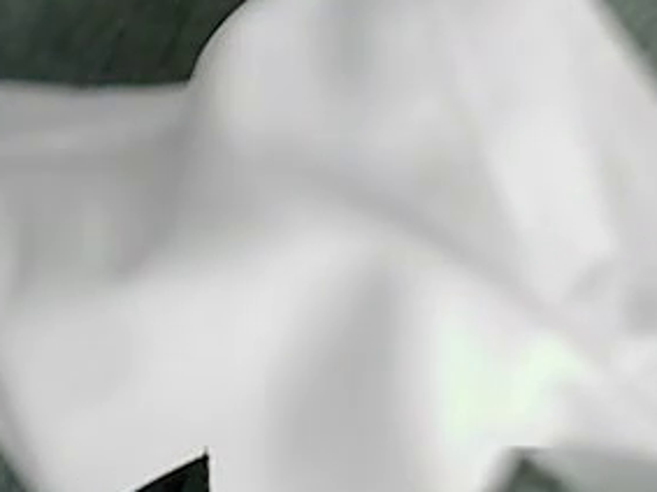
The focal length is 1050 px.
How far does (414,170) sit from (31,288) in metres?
0.080

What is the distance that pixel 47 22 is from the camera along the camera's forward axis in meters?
0.214

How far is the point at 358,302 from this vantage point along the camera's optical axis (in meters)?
0.212

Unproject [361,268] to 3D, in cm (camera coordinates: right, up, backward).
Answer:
(0.6, -0.4, -21.1)

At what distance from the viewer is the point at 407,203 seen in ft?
0.706

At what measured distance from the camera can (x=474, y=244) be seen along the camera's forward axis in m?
0.218

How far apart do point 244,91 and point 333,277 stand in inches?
1.60

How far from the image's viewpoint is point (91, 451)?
20.6cm

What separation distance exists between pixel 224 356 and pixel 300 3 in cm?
7.2

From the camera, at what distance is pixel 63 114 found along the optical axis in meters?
0.211

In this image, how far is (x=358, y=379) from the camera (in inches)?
8.41

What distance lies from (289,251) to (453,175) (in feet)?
0.122

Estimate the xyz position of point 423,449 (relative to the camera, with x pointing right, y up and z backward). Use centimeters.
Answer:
(1.9, -4.1, -21.5)

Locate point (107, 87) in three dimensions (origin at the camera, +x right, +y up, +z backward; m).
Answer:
(-0.045, 0.033, -0.216)

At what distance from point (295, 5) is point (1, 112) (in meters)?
0.062

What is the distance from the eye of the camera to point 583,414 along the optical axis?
0.731 feet

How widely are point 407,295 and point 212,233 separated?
41mm

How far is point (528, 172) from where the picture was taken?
22.0cm
